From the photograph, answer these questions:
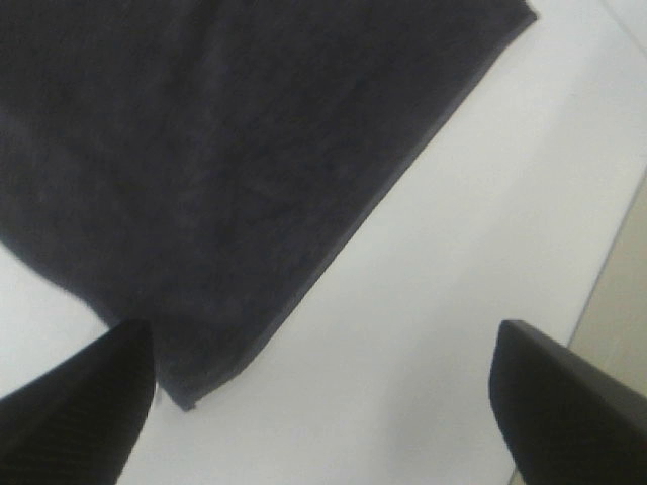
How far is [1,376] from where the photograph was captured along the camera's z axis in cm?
21.3

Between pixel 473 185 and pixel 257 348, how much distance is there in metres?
0.156

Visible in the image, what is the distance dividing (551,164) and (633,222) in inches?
2.82

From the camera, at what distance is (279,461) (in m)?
0.244

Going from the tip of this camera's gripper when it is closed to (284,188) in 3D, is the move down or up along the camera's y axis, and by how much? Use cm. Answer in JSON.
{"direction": "up", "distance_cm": 5.0}

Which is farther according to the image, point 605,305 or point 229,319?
point 605,305

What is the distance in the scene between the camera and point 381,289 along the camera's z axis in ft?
0.893

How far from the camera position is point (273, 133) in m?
0.260

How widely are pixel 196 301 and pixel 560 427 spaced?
0.177 meters

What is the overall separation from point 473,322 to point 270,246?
0.410 ft

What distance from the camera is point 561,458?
9.2cm

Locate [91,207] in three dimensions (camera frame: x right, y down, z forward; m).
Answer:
(-0.105, -0.008, 0.229)

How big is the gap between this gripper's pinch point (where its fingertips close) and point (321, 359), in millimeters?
142

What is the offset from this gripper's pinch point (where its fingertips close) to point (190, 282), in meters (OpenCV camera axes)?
(-0.063, -0.004, 0.117)

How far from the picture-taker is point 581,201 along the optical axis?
12.73 inches

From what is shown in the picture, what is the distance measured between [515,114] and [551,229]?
2.93 inches

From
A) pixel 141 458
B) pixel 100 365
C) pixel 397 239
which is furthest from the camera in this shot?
pixel 397 239

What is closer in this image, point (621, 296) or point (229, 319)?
point (229, 319)

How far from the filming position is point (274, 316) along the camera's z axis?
24.9 cm

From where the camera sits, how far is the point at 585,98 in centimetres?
33.4

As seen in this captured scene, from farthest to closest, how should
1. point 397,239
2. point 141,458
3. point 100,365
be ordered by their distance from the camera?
point 397,239 → point 141,458 → point 100,365

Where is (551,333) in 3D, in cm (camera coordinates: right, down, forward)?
(13.5, 6.5, 30.2)

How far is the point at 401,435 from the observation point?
264mm

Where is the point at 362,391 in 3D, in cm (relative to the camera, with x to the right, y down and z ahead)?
(2.0, 8.6, 26.1)

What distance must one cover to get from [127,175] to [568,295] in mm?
260

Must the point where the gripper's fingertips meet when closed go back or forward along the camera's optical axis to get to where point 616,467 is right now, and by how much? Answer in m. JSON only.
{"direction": "back", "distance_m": 0.045}

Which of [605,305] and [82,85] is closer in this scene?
[82,85]
